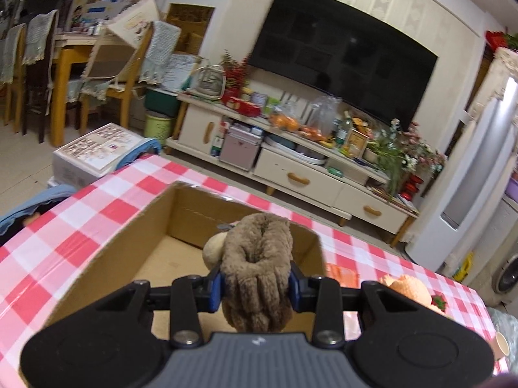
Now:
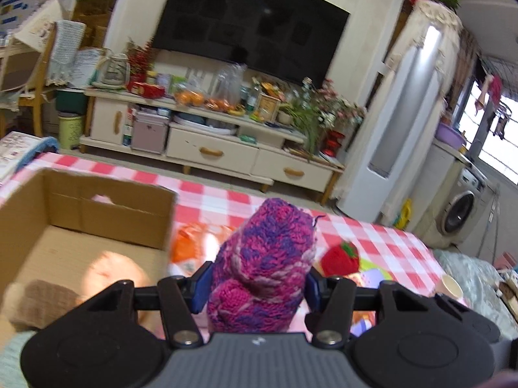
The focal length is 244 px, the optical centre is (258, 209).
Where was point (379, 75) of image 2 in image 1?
[460, 123]
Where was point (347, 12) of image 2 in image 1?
[435, 56]
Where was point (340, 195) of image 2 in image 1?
[410, 239]
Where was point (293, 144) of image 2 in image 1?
[375, 183]
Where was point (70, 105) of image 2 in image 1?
[159, 105]
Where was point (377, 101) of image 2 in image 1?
[457, 150]
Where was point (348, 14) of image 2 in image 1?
[436, 57]
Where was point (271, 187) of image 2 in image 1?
[348, 221]
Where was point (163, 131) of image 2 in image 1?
[255, 150]
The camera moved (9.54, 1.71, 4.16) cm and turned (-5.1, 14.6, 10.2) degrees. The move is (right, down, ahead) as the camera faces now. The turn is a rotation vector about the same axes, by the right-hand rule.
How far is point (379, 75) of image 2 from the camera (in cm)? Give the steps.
In image 1: (460, 123)
Lens distortion: too large to triangulate
Depth by eye ≈ 138.1 cm
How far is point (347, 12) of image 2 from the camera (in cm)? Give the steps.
In image 1: (435, 56)
Lens distortion: too large to triangulate
Depth by eye ≈ 111.0 cm
